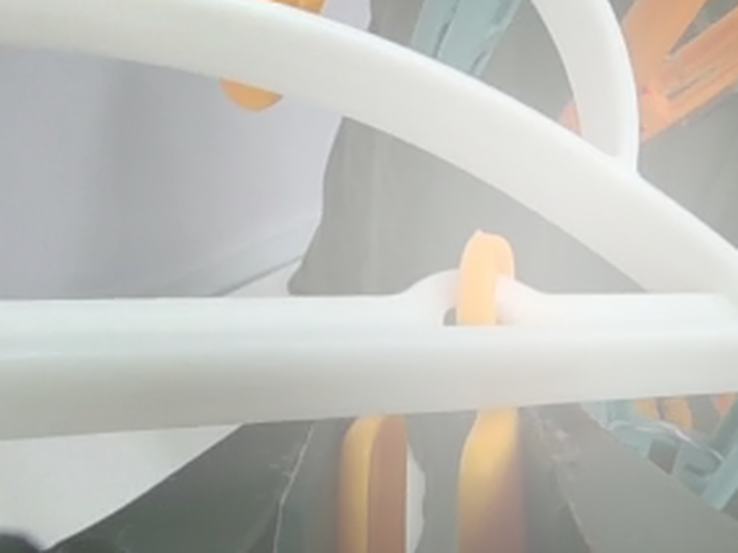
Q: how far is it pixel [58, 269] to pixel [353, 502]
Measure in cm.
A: 53cm
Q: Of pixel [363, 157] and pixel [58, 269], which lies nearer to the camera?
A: Pixel [363, 157]
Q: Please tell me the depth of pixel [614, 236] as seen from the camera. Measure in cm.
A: 12cm
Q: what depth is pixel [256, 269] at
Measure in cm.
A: 69cm
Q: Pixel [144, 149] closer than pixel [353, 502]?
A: No
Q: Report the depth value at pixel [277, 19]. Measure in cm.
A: 10cm
